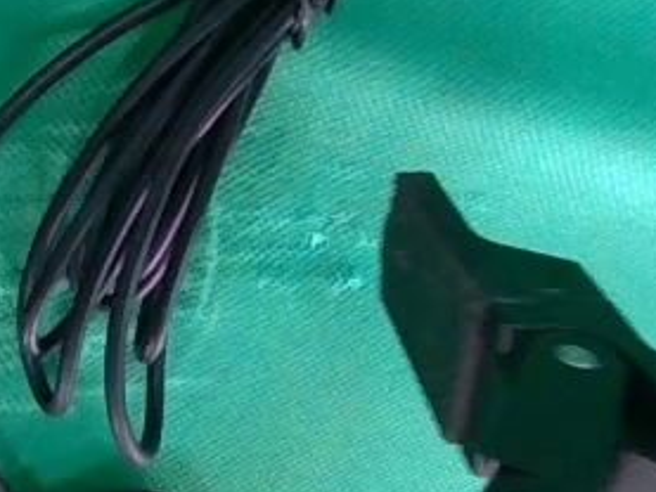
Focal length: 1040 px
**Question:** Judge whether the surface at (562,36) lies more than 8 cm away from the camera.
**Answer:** yes

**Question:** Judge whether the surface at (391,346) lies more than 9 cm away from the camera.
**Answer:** yes

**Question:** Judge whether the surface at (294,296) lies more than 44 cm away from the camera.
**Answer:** no

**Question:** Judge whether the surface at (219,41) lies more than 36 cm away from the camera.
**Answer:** no

